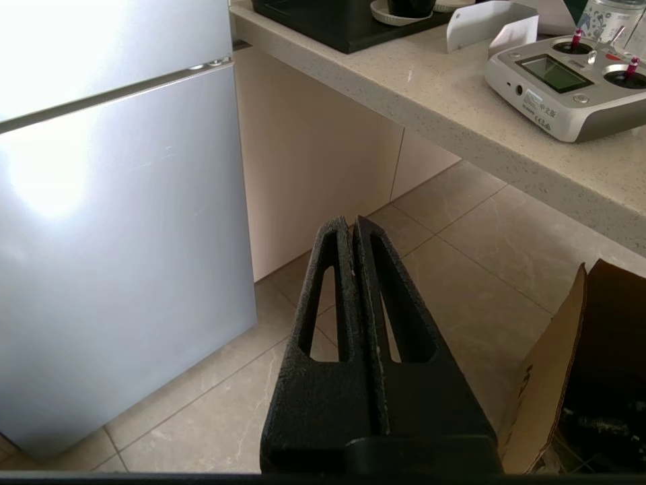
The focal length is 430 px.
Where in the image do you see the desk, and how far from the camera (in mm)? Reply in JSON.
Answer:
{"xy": [554, 169], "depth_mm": 462}

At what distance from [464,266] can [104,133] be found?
1202 millimetres

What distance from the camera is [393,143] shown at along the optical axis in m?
1.35

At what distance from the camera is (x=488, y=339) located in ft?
4.30

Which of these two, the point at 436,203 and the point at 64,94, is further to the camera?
the point at 436,203

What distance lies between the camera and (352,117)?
3.765 feet

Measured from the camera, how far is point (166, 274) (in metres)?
0.90

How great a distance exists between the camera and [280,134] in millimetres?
998

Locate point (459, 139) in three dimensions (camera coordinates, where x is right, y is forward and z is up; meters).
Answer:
(0.163, 0.524, 0.124)

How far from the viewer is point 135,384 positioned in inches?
40.43

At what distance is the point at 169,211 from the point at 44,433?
1.898 ft

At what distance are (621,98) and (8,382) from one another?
3.412ft

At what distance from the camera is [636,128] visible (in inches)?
19.55

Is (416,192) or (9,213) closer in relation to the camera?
(9,213)

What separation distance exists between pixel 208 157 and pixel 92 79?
24.4 cm

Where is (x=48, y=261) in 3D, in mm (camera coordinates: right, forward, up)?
(-452, 699, -30)

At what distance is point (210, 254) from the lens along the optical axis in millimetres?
951
